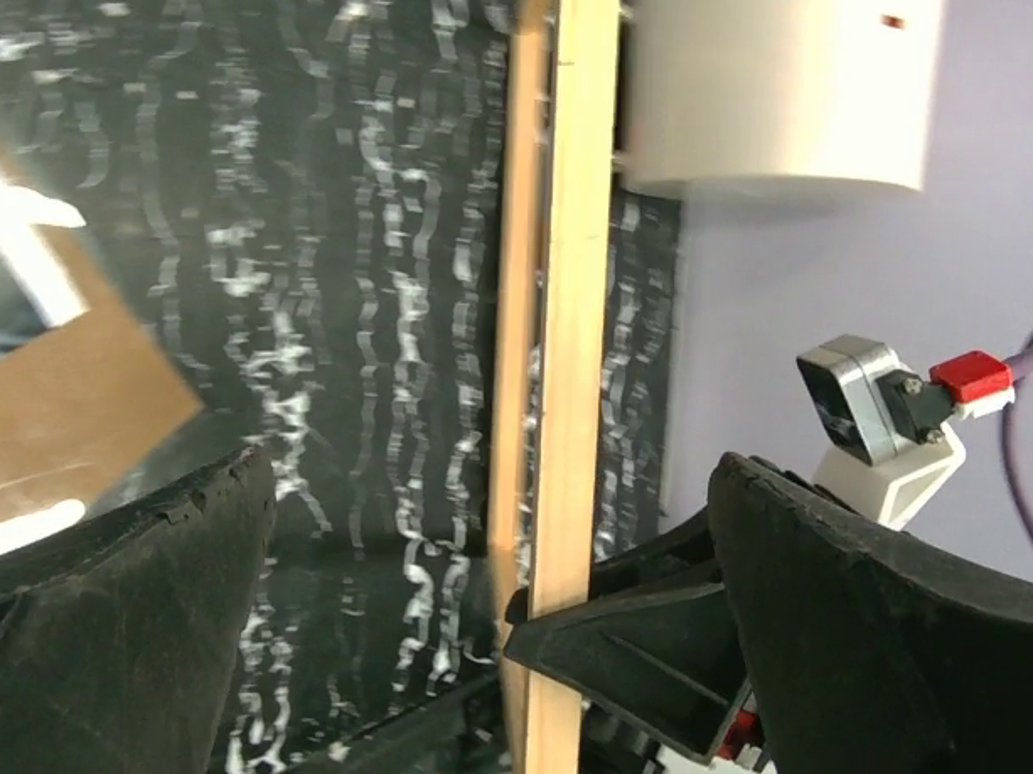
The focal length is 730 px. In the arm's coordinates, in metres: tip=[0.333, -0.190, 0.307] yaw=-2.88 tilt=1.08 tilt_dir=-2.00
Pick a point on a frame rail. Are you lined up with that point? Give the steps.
Frame rail: pixel (567, 285)
Spot straight below the gripper: (16, 359)
Error right in the image: about 0.105 m
Error up in the image: about 0.035 m
Image right, in the arm's axes = (cos(yaw), sin(yaw)) = (cos(-2.88), sin(-2.88)) = (-0.966, -0.259)
Image up, in the arm's axes = (-sin(yaw), cos(yaw)) = (0.259, -0.966)
Move = error right * image right + error up * image up = 0.105 * (-0.966, -0.259) + 0.035 * (0.259, -0.966) = (-0.092, -0.061) m
New position = tip + move = (0.333, -0.190) + (-0.092, -0.061) = (0.241, -0.251) m
Distance to move = sqrt((-0.092)^2 + (-0.061)^2) = 0.110 m
Lined up (within 0.02 m)? 0.110 >= 0.02, so no
